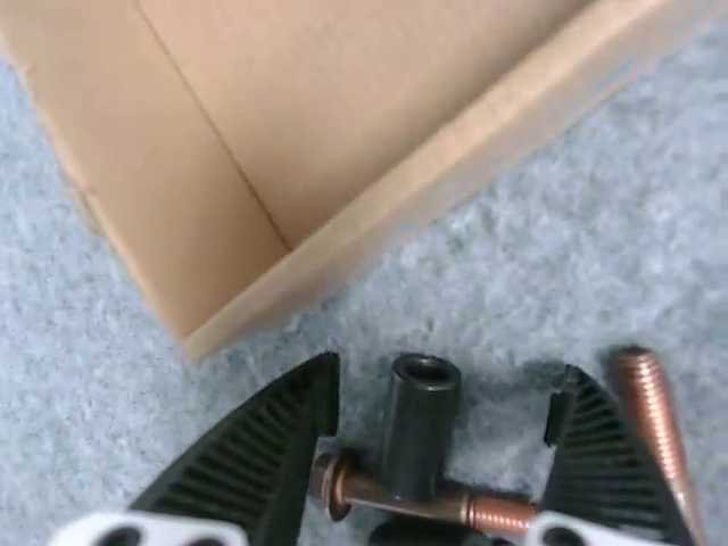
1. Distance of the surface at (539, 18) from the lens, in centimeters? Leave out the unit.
11.0
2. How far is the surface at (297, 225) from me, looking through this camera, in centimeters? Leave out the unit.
15.5
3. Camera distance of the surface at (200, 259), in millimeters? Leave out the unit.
127
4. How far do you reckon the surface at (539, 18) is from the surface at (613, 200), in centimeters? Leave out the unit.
4.2
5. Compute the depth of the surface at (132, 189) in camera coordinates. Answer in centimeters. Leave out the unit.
12.6
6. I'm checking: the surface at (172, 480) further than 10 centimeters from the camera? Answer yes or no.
No.
